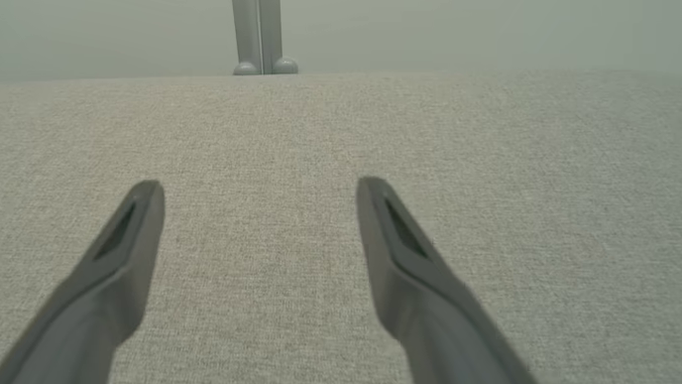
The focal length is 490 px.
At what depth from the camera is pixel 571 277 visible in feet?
0.838

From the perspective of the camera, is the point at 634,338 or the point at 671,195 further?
the point at 671,195

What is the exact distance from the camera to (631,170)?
0.329m

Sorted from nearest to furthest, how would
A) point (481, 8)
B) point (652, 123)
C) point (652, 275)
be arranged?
point (652, 275) < point (652, 123) < point (481, 8)

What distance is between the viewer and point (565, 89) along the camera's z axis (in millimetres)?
411

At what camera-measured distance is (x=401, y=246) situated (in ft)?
0.311

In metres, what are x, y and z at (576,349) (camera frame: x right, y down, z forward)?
(0.094, 0.064, 0.225)

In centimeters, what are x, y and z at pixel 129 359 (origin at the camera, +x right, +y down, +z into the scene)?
(-8.9, 7.2, 20.0)

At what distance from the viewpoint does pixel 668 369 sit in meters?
0.223

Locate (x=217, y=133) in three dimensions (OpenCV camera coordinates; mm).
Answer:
(-87, -41, 337)

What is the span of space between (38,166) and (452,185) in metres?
0.266

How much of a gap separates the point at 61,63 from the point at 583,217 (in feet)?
2.108

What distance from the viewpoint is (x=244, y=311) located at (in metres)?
0.222

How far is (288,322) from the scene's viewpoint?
0.220 meters

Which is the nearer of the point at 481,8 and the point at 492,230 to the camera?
the point at 492,230

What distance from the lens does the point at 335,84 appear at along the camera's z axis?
0.405 metres

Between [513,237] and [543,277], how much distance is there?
27 millimetres

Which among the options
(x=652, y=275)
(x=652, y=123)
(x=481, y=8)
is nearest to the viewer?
(x=652, y=275)

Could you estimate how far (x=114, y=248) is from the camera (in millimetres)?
86

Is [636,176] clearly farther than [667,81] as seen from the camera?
No

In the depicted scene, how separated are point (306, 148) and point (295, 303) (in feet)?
0.417

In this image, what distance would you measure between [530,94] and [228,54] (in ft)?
1.257

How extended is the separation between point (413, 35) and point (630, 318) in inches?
19.28
